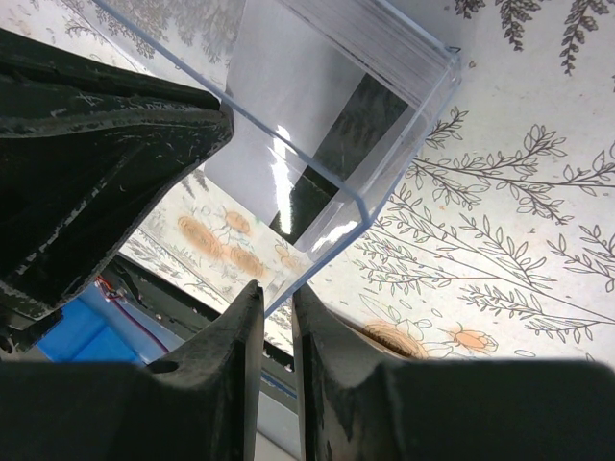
How much farther into the scene does the spot at <470, 260> lie than the spot at <246, 389> in centimetres? Tell me briefly.
=> About 8.5 cm.
Tell which is farther away: the spot at <43, 208> or the spot at <239, 253>. Tell me briefly.
=> the spot at <239, 253>
So how far away from us is the spot at <317, 38> in this picture in centimetres? Tell me briefly.
=> Around 11.2 cm.
Compute the depth of the spot at <13, 267> in camera coordinates. In centimetres, please. Answer in a sentence.
=> It's roughly 9.4 cm from the lens.
What's the depth of the spot at <110, 84> in this frame in centimetres? Answer in a sentence.
=> Its depth is about 10.5 cm.
From the spot at <43, 208>, how far is the spot at <317, 38> in centimetres? Tell me briefly.
=> Straight line: 8.3 cm.
